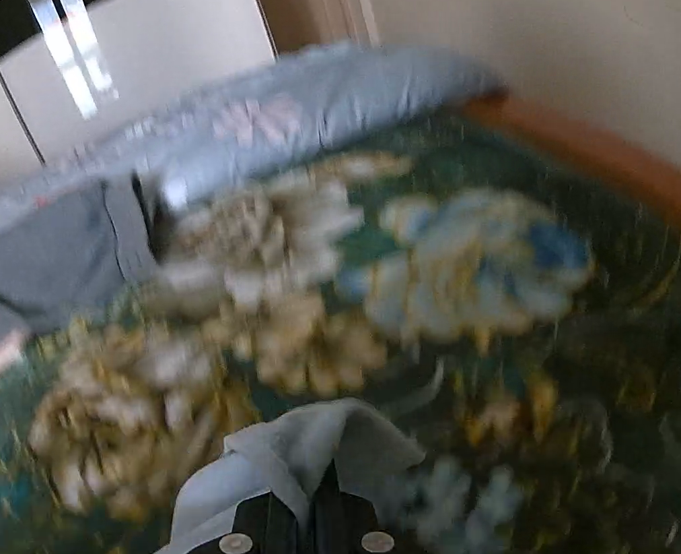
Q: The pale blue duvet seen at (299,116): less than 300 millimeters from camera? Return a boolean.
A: False
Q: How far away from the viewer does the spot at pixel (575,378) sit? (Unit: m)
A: Approximately 0.211 meters.
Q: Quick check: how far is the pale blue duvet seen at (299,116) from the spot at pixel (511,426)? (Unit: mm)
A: ~477 millimeters
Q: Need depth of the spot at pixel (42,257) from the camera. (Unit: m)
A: Its depth is about 0.417 meters.
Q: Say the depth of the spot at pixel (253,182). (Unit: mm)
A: Approximately 533 millimeters.
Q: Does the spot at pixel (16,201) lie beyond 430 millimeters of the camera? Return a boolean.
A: True
